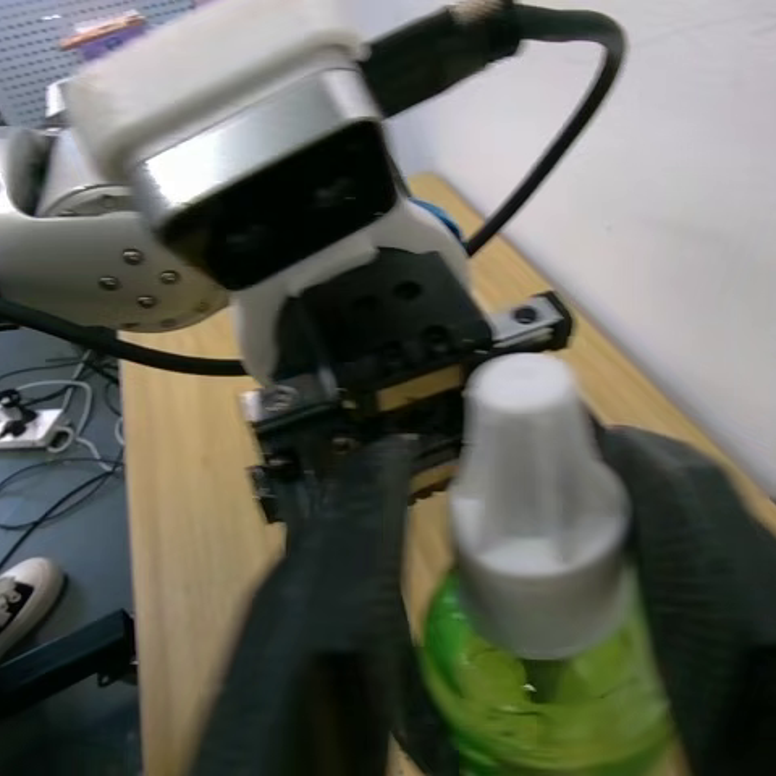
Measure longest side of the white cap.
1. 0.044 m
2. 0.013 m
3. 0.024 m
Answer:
1. 0.044 m
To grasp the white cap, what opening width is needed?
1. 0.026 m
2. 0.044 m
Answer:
1. 0.026 m
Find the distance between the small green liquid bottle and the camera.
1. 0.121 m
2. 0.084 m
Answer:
2. 0.084 m
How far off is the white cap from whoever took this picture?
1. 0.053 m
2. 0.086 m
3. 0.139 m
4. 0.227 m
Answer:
2. 0.086 m
